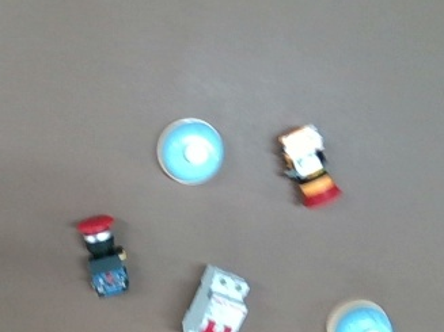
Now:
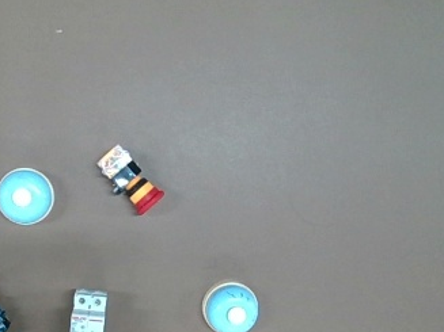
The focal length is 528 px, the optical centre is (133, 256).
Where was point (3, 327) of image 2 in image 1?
[123, 285]
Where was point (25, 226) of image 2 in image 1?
[178, 183]
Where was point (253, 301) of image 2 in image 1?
[389, 330]
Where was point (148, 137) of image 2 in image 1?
[338, 125]
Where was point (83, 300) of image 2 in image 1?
[224, 281]
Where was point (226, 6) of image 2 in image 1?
out of view
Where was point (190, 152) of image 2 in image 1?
[376, 154]
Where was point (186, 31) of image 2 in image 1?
[420, 21]
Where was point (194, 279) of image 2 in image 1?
[332, 289]
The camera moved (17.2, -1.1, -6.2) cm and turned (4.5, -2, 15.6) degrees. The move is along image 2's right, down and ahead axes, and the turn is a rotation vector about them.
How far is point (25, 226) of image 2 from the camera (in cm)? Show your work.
In image 1: (178, 183)
Lens distortion: small
Without the rotation = (178, 183) rotated by (-4.5, 2, -15.6) degrees = (180, 212)
Disparity in x = 180 - 25 = 155 px
Pixels from centre = 180 - 133 = 47 px
Depth = (focal length · move right - pixels from centre · move ahead) / disparity = (528 · 17.2 - 47 · (-6.2)) / 155 = (9081.6 - (-291.4)) / 155 = 9373 / 155 = 60.5 cm
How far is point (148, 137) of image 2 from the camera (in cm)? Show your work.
In image 1: (338, 125)
Lens distortion: small
Without the rotation = (338, 125) rotated by (-4.5, 2, -15.6) degrees = (318, 114)
Disparity in x = 318 - 148 = 170 px
Pixels from centre = 318 - 133 = 185 px
Depth = (focal length · move right - pixels from centre · move ahead) / disparity = (528 · 17.2 - 185 · (-6.2)) / 170 = (9081.6 - (-1147)) / 170 = 10228.6 / 170 = 60.2 cm
